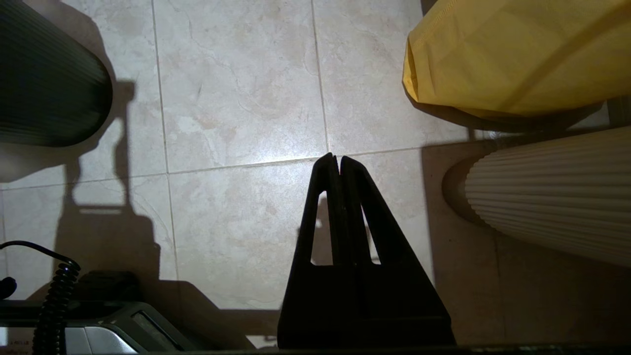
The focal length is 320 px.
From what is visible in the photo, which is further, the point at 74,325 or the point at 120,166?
the point at 120,166

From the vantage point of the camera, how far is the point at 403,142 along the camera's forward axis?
605mm

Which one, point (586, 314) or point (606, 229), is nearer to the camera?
point (606, 229)

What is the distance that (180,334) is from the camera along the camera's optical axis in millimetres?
410

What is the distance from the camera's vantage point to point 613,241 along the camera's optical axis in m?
0.283

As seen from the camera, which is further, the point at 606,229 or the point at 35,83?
the point at 35,83

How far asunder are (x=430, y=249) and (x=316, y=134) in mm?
308

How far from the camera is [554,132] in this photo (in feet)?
2.011

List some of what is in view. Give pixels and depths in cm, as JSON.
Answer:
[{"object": "yellow sack", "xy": [517, 54], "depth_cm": 36.7}]

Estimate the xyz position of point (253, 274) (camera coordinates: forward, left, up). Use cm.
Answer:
(58.8, 11.5, -17.8)

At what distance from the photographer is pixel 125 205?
584 millimetres

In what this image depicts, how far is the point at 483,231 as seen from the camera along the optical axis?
0.601 metres

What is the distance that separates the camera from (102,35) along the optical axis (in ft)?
1.928

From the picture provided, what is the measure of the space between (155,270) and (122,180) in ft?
0.581

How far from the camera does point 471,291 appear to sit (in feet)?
1.961

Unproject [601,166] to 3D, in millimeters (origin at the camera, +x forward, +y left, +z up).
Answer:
(284, -263, 11)

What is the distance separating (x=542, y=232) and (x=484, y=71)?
21.7 cm

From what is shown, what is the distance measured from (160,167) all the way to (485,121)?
0.628 metres
